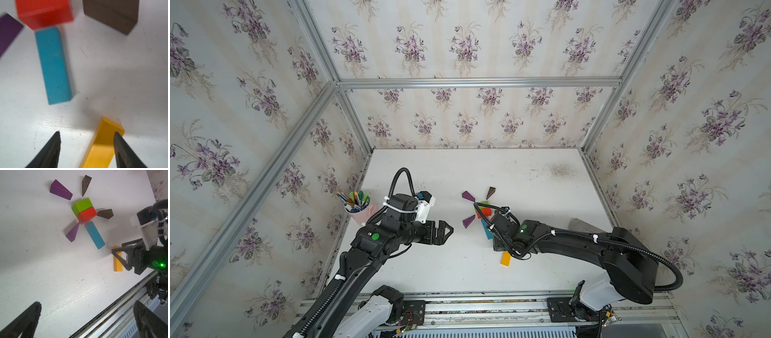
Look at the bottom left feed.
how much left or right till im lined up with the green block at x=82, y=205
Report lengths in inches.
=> I'd say 0.6 inches to the left.
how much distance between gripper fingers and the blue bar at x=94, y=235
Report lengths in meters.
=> Roughly 0.251 meters.
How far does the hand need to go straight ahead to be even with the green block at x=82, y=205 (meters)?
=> Something like 0.267 meters.
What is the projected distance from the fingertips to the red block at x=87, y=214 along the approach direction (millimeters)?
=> Roughly 259 millimeters ahead of the tips.
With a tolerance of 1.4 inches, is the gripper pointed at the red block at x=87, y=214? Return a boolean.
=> false
